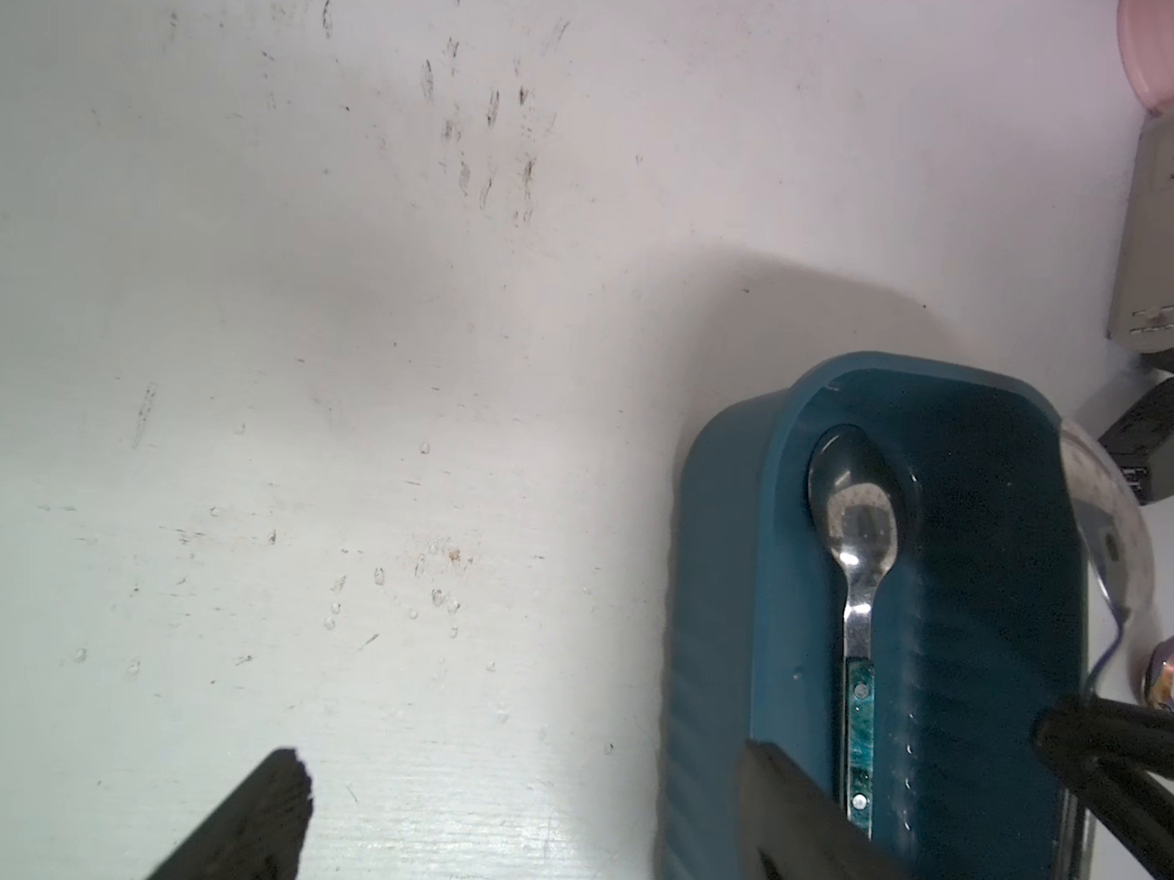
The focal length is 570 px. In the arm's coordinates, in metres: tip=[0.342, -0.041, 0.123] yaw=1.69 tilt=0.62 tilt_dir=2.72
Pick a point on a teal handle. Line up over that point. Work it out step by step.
Teal handle: pixel (856, 671)
Where the gripper would land: (420, 619)
Error right in the picture ≈ 0.190 m
Error up in the picture ≈ -0.034 m
Picture right, in the arm's axes = (cos(yaw), sin(yaw)) = (cos(1.69), sin(1.69)) = (-0.119, 0.993)
Picture up, in the arm's axes = (-sin(yaw), cos(yaw)) = (-0.993, -0.119)
Move = error right × picture right + error up × picture up = 0.190 × (-0.119, 0.993) + (-0.034) × (-0.993, -0.119) = (0.011, 0.193) m
New position = tip + move = (0.342, -0.041) + (0.011, 0.193) = (0.353, 0.152) m
Distance to move = √(0.011² + 0.193²) = 0.193 m
Lined up before moving (within 0.02 m)? 0.193 ≥ 0.02, so no
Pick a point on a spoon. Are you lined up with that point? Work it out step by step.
Spoon: pixel (856, 505)
Where the gripper would land: (420, 619)
Error right in the picture ≈ 0.187 m
Error up in the picture ≈ 0.035 m
Picture right, in the arm's axes = (cos(yaw), sin(yaw)) = (cos(1.69), sin(1.69)) = (-0.119, 0.993)
Picture up, in the arm's axes = (-sin(yaw), cos(yaw)) = (-0.993, -0.119)
Move = error right × picture right + error up × picture up = 0.187 × (-0.119, 0.993) + 0.035 × (-0.993, -0.119) = (-0.057, 0.182) m
New position = tip + move = (0.342, -0.041) + (-0.057, 0.182) = (0.285, 0.141) m
Distance to move = √((-0.057)² + 0.182²) = 0.191 m
Lined up (within 0.02 m)? 0.191 ≥ 0.02, so no
